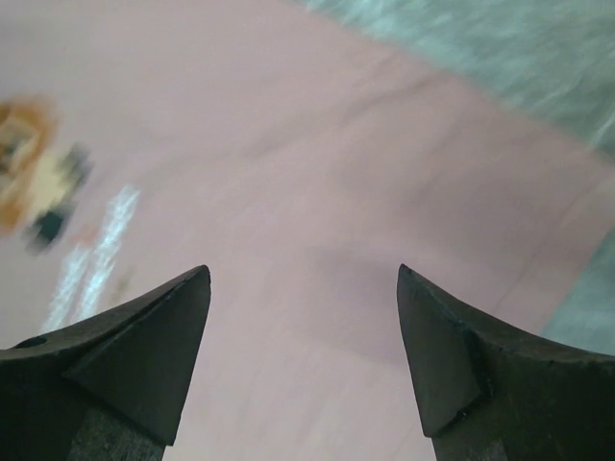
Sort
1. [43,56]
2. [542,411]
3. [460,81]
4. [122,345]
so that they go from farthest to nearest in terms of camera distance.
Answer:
1. [43,56]
2. [460,81]
3. [122,345]
4. [542,411]

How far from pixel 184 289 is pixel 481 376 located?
0.088 meters

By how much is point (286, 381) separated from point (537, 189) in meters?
0.219

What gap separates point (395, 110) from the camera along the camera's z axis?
9.50 inches

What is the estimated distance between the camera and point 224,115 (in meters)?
0.257

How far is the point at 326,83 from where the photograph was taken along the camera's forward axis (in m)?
0.244

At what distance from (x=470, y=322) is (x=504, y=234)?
0.179 meters

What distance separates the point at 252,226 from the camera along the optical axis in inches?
10.51

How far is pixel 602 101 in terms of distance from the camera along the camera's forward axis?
0.224 m

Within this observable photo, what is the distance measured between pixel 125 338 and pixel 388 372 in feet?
0.735

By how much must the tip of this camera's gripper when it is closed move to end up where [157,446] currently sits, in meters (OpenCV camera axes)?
(-0.037, 0.040, -0.049)

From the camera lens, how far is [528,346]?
0.072 meters

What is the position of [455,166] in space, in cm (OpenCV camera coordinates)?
(9.0, -4.0, 24.2)

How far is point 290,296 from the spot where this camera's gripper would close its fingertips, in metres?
0.127

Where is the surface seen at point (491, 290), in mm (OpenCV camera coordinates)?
(118, 41, 251)

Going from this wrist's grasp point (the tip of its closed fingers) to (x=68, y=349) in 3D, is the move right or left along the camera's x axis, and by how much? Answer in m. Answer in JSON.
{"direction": "left", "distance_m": 0.040}

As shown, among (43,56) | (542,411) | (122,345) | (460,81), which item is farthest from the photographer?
(43,56)

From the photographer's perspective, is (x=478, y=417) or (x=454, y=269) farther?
(x=454, y=269)

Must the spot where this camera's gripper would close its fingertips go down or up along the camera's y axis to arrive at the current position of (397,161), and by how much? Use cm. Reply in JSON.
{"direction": "up", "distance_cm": 6.2}

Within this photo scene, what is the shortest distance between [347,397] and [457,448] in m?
0.208

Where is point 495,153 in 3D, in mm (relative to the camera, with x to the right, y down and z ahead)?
(114, -48, 237)

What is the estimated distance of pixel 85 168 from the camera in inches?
10.93

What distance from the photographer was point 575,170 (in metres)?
0.233

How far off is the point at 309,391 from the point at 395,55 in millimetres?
241

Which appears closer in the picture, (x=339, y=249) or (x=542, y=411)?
(x=542, y=411)

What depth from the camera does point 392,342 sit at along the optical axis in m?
0.267

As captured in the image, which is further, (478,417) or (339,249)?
(339,249)
